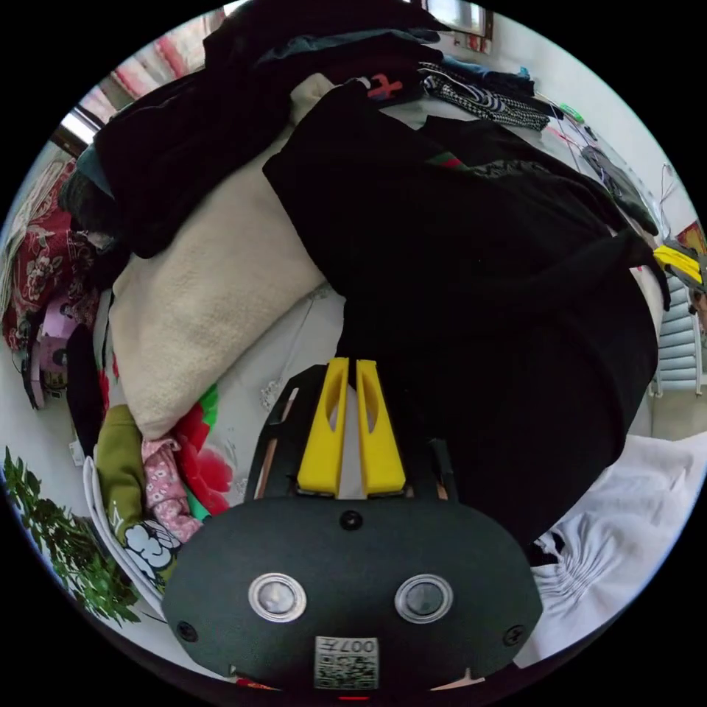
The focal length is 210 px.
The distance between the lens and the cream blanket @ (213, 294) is 7.7 inches.
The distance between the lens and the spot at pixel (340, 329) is 8.4 inches.
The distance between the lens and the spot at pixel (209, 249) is 7.9 inches.
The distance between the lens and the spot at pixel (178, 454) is 9.0 inches.
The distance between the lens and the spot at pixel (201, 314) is 7.7 inches.
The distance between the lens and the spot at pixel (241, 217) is 7.9 inches.
